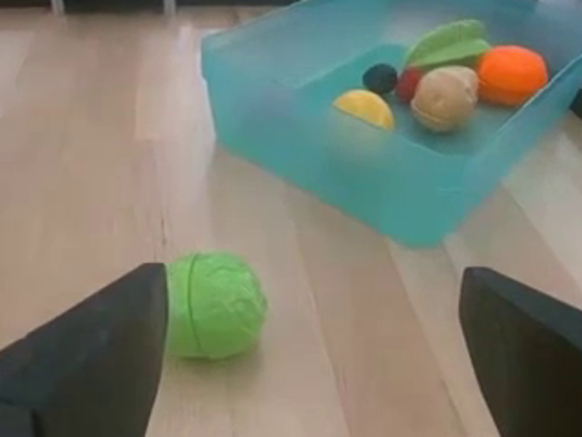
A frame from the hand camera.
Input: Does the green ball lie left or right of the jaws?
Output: Pretty sure it's left.
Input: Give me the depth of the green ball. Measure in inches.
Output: It's 9.8 inches away.
